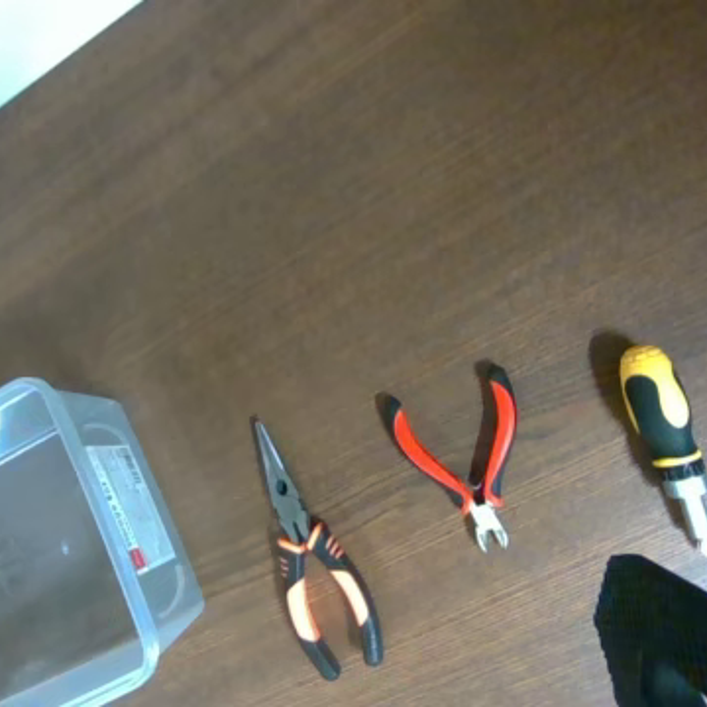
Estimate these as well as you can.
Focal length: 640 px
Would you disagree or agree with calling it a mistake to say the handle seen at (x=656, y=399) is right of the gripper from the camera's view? disagree
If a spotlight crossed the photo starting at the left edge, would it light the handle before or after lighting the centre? after
